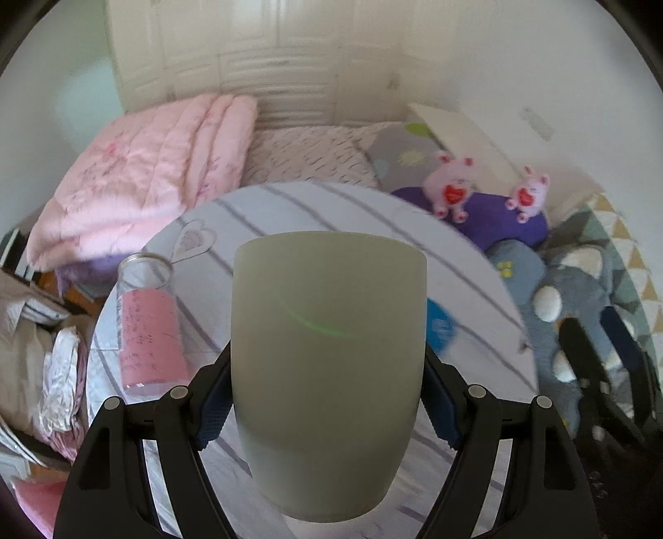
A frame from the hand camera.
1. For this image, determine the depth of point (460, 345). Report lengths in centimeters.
approximately 24.3 cm
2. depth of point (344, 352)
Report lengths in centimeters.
approximately 6.8 cm
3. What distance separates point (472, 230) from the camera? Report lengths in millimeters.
approximately 582 mm
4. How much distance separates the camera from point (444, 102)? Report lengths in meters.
approximately 1.422 m
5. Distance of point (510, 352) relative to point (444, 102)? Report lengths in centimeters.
approximately 191.1 cm
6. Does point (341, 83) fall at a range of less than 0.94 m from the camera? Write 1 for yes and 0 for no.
0
